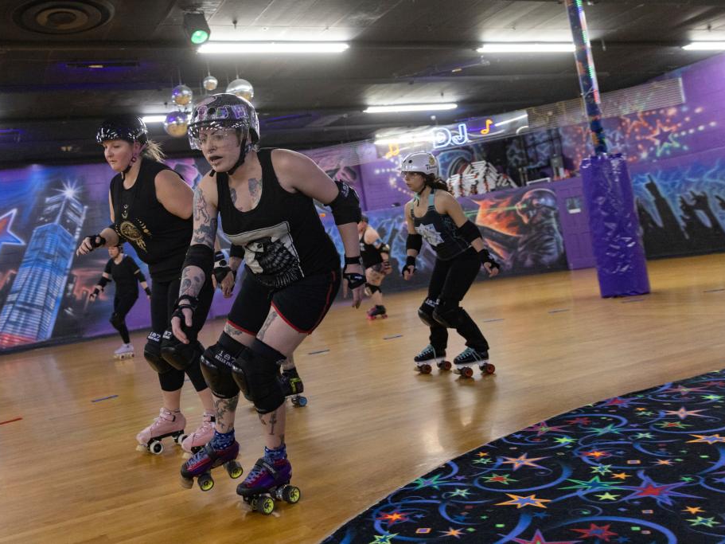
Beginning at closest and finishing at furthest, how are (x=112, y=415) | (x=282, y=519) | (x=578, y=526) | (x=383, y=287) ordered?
(x=578, y=526) < (x=282, y=519) < (x=112, y=415) < (x=383, y=287)

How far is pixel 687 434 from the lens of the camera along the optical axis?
101 inches

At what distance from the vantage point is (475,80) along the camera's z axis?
44.7ft

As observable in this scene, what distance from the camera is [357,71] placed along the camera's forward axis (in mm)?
11875

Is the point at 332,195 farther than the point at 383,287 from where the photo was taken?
No

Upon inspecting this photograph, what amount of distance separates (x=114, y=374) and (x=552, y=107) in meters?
12.2

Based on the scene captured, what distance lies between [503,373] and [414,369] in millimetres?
796

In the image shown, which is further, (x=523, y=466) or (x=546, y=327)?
(x=546, y=327)

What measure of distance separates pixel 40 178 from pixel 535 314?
35.6 ft

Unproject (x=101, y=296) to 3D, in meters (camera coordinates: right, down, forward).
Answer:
(-5.50, 0.52, 14.18)

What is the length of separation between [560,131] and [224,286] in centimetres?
1557

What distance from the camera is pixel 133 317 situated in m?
14.6

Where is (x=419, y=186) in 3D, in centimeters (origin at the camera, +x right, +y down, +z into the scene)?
(39, -59, 467)

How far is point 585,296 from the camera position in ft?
29.9

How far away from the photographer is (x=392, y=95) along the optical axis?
13.8 metres

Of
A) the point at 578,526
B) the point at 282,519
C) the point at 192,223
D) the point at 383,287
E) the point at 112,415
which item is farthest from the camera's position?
the point at 383,287

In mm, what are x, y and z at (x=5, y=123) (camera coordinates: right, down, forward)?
(-6058, -2515, 11415)

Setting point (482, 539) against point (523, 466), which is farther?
point (523, 466)

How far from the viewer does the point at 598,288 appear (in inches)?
400

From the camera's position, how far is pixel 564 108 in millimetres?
15823

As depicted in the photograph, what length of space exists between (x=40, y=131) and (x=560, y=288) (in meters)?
9.55

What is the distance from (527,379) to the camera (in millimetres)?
4187

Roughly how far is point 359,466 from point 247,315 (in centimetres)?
82
